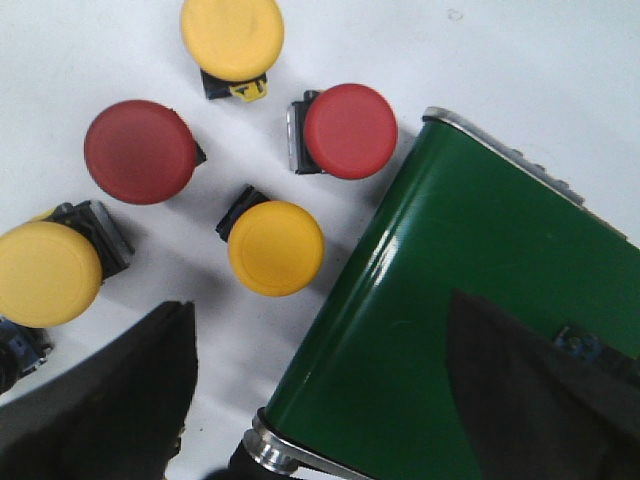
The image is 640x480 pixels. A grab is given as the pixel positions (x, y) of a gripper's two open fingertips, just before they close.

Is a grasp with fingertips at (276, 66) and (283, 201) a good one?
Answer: No

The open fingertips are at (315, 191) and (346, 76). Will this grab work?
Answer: Yes

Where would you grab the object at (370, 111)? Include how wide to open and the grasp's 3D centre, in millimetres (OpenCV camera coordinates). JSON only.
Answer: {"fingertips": [[320, 68], [350, 200]], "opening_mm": 61, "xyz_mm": [7, -37, 224]}

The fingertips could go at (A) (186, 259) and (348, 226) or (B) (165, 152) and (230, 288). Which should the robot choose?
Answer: A

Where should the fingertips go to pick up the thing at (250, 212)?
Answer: [[214, 280], [322, 198]]

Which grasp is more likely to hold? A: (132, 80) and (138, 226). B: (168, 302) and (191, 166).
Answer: A

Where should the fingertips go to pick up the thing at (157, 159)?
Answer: [[141, 225], [161, 82]]

